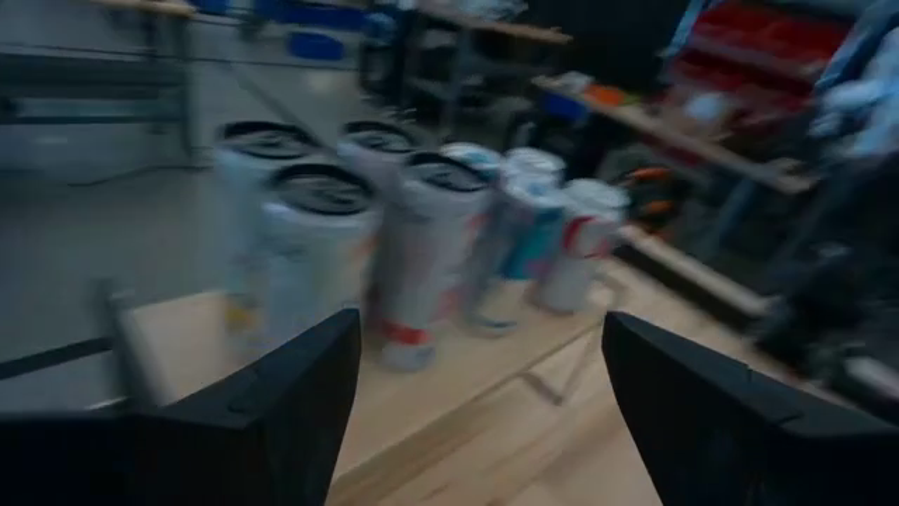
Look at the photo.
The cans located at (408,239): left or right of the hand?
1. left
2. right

1

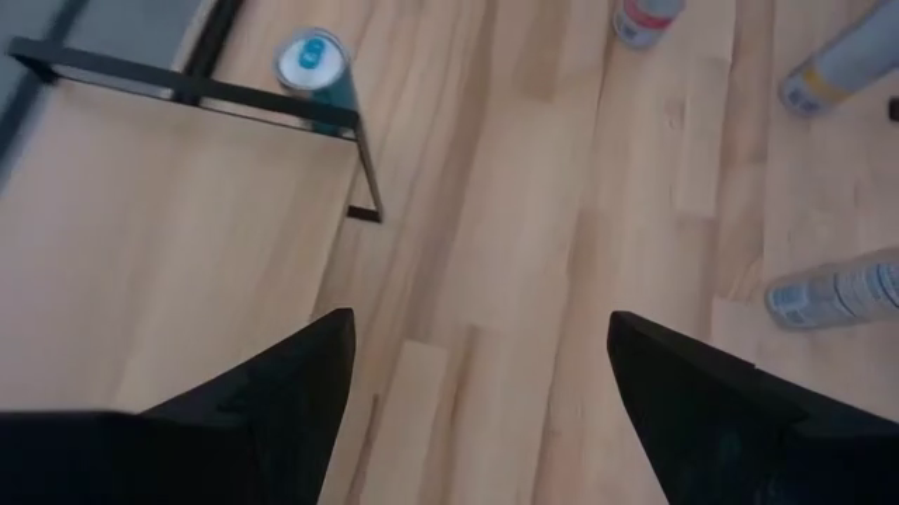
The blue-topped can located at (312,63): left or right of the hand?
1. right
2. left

2

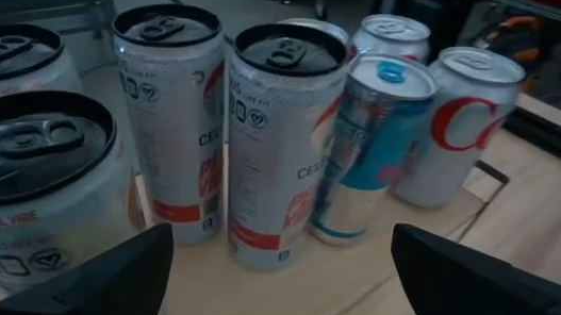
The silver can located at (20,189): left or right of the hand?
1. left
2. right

1

